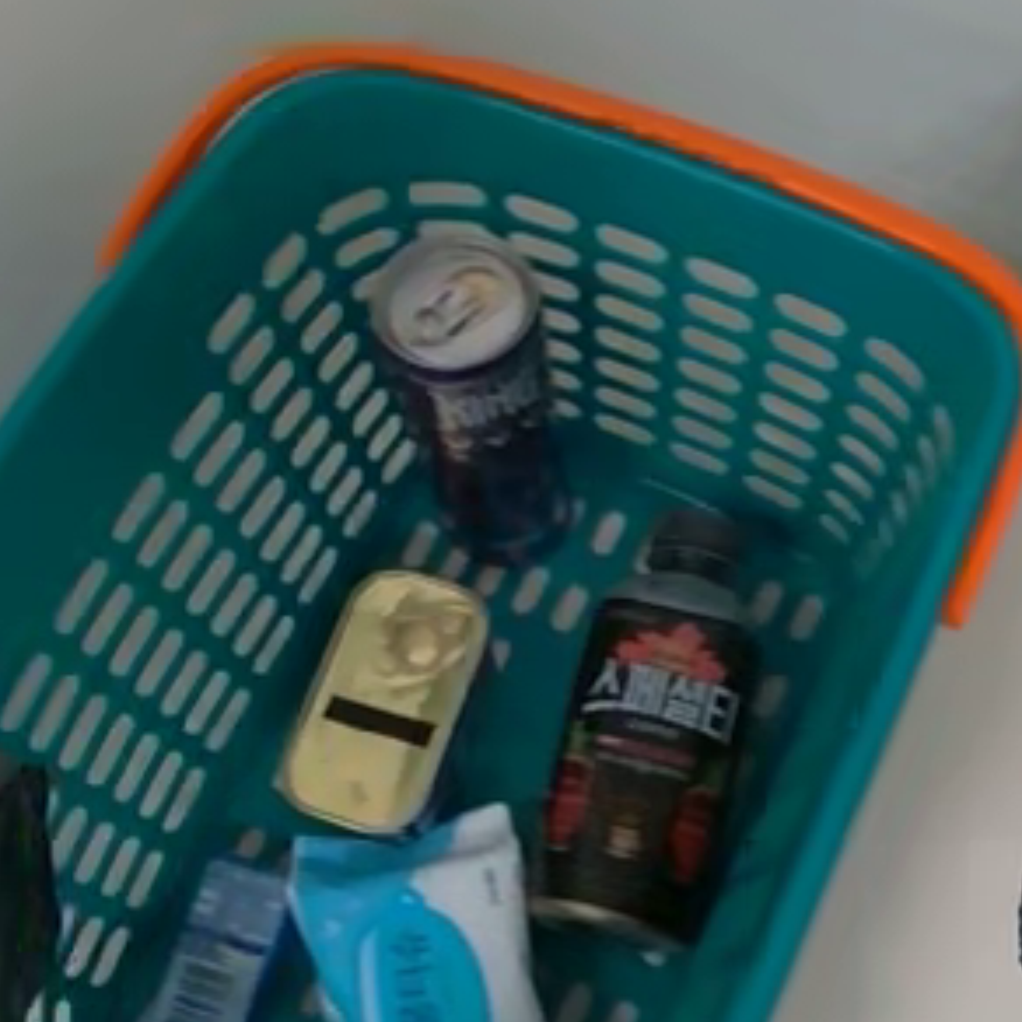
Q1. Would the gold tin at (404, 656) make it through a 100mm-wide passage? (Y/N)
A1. Y

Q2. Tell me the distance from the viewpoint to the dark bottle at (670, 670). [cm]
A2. 49cm

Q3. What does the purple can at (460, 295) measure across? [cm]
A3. 5cm

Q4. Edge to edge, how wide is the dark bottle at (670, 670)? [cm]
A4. 6cm

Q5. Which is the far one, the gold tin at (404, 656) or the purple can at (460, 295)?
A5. the gold tin

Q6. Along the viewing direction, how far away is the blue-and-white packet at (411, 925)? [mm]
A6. 475mm

